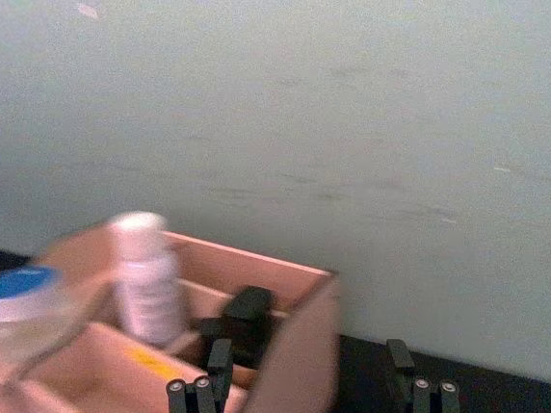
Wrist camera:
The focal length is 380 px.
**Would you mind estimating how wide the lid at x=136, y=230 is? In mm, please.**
33 millimetres

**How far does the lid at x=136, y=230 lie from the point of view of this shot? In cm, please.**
26.3 centimetres, roughly.

